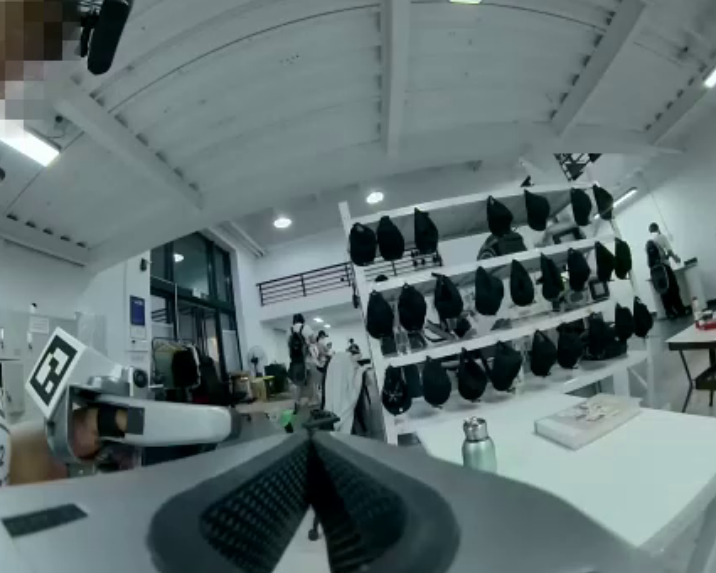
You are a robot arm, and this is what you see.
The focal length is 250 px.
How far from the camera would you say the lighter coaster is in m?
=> not visible
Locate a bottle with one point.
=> <475, 444>
